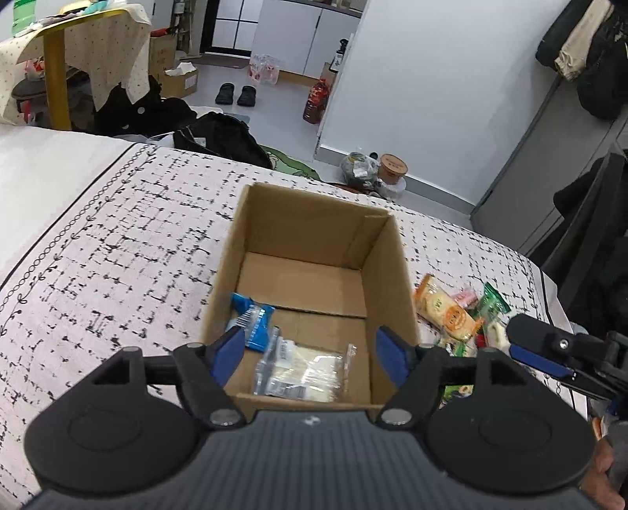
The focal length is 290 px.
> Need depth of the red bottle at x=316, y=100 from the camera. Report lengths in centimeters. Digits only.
150.1
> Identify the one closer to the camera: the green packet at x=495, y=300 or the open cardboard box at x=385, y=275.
open cardboard box
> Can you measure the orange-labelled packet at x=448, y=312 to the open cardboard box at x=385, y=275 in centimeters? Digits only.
10.2
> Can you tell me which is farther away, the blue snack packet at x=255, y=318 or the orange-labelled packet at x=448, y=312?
orange-labelled packet
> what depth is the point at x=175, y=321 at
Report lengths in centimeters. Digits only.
26.2
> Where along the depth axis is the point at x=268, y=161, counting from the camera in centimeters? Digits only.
111.2
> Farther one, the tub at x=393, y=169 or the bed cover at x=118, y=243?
tub
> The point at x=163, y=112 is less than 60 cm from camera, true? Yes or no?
no
